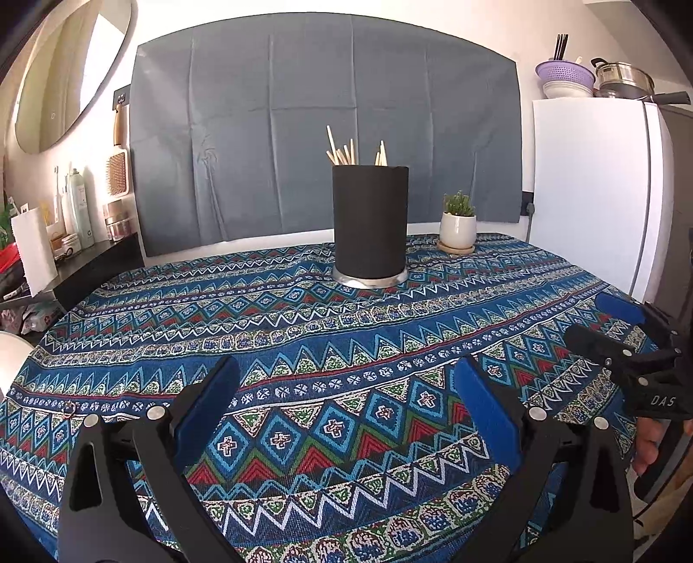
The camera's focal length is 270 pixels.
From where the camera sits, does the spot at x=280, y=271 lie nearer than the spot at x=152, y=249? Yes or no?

yes

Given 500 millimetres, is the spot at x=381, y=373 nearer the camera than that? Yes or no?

yes

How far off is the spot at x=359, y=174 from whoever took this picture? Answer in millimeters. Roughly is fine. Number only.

311

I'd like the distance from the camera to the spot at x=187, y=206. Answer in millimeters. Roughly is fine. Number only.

552

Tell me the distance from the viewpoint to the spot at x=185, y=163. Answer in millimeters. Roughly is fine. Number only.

511

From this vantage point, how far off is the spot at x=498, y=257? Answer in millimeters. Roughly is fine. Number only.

471

